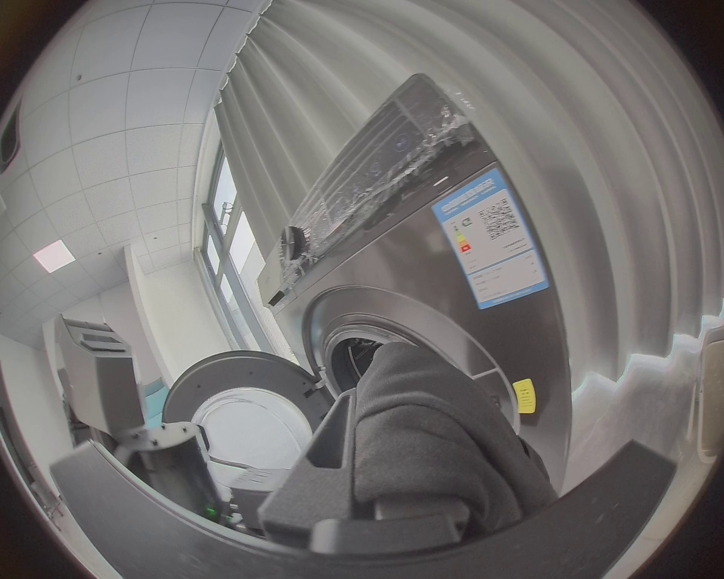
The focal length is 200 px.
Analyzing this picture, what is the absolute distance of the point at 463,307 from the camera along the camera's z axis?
0.598 feet

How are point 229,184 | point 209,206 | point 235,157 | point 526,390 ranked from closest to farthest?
point 526,390 < point 235,157 < point 229,184 < point 209,206

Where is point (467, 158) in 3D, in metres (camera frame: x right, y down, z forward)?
(0.088, -0.109, 0.132)

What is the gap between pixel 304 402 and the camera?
422 millimetres

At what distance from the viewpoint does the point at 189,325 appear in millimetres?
2708

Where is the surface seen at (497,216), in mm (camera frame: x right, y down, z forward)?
(111, -60, 135)

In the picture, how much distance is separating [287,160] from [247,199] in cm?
48.0

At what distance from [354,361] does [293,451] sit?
0.881ft

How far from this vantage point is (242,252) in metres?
2.18

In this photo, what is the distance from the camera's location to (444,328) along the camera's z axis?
0.21 meters

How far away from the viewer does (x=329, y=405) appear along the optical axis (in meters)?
0.45

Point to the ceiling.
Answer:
(114, 114)

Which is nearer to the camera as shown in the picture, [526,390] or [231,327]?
[526,390]

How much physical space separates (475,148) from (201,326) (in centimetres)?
407.7

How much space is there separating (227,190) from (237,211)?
1.334 ft

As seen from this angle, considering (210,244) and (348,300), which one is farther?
(210,244)

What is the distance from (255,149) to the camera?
3.126 feet

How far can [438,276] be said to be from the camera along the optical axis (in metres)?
0.19
